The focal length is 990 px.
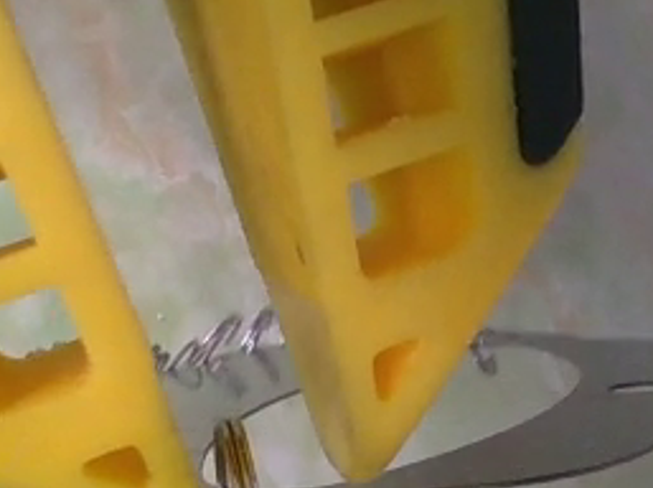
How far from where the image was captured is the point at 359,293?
0.085 metres

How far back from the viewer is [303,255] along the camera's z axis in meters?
0.086

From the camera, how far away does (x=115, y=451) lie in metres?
0.086

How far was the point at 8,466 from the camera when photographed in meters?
0.080

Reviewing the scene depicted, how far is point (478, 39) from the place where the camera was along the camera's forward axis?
0.080 meters

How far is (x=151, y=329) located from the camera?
297 mm

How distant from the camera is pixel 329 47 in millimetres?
76

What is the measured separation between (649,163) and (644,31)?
0.151ft

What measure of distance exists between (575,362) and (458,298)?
0.239 m

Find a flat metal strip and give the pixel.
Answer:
[580,395]

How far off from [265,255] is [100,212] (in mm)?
202

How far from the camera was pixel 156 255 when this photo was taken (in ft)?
0.982

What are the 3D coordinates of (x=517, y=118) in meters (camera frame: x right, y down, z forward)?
(0.016, -0.011, 0.084)

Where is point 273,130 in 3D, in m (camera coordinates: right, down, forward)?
(-0.005, -0.009, 0.082)

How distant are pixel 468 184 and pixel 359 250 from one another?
1.2 cm
